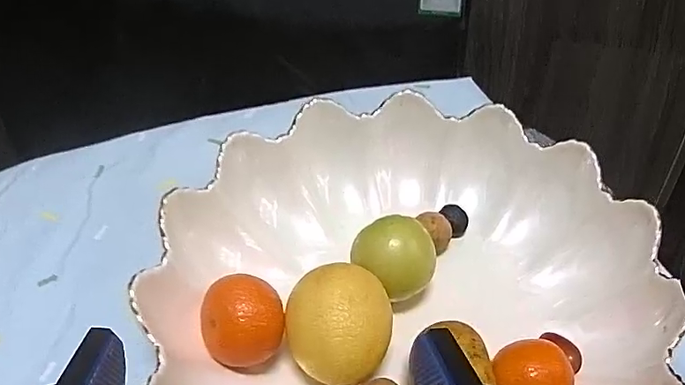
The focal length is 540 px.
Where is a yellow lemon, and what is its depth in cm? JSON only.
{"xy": [341, 308], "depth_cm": 24.5}
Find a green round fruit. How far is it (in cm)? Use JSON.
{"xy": [395, 249], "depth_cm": 27.8}
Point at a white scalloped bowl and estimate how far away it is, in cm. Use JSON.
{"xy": [551, 252], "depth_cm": 29.9}
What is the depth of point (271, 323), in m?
0.26
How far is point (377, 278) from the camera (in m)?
0.28
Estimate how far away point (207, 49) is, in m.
0.57
